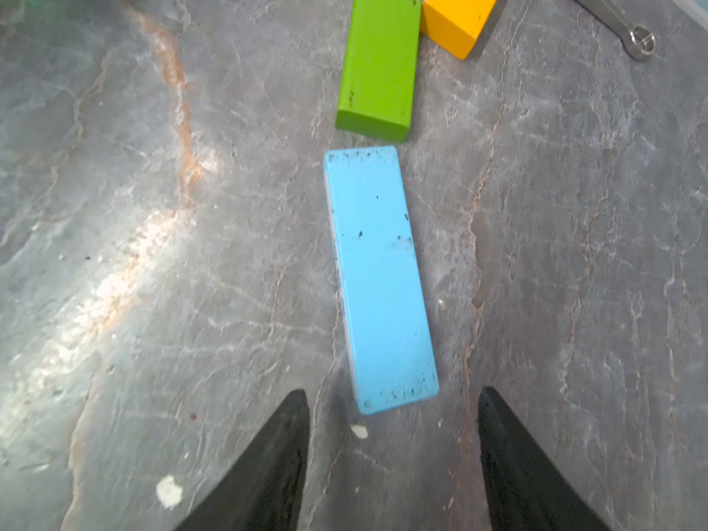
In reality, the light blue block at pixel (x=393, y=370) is 29 mm wide.
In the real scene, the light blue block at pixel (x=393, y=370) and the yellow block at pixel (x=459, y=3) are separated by 152 mm, point to point.
